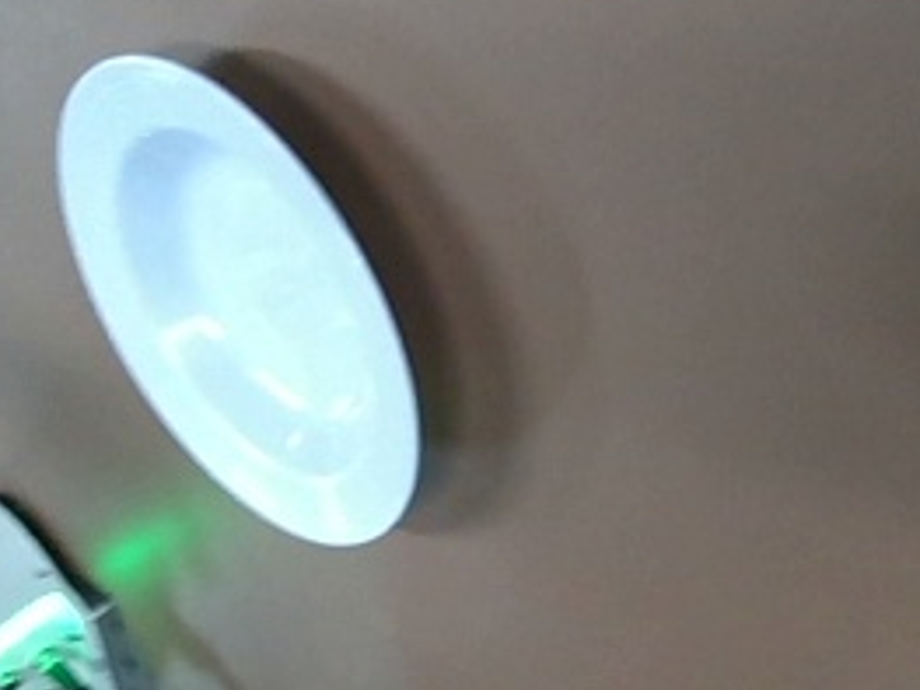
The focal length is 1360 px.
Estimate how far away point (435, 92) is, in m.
0.461
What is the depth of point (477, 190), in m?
0.471
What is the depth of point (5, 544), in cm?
94.7
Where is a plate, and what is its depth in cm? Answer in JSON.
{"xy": [225, 274], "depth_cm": 59.7}
